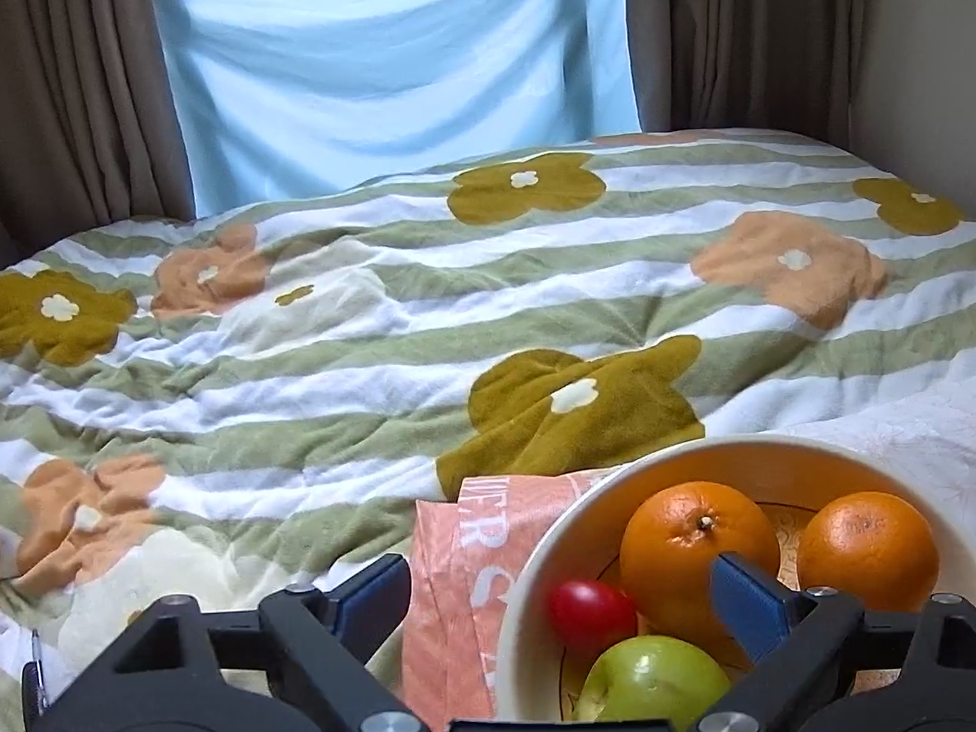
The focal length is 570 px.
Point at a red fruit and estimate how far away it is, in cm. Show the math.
Position in the image: (591, 614)
Endpoints: (555, 632), (625, 595)
Apparent size = √((625 − 555)² + (632 − 595)²) = 79 px
Real size ≈ 2.9 cm
Depth = focal length × real size ÷ apparent size = 570 × 2.9 ÷ 79 = 20.9 cm
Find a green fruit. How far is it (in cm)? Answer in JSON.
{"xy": [650, 677], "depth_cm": 15.8}
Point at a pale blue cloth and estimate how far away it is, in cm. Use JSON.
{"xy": [326, 67], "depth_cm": 104.7}
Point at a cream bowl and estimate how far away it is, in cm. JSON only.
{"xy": [778, 473], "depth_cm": 23.9}
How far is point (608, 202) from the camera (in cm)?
85.7
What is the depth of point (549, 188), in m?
0.89
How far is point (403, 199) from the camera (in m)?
0.90
